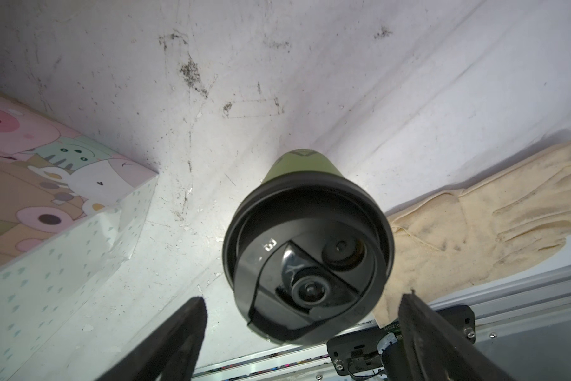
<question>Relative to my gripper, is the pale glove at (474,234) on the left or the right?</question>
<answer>Right, I think.</answer>
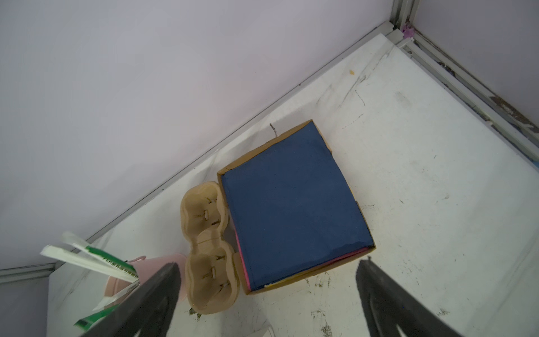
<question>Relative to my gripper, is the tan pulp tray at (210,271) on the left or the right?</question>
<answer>Left, I think.</answer>
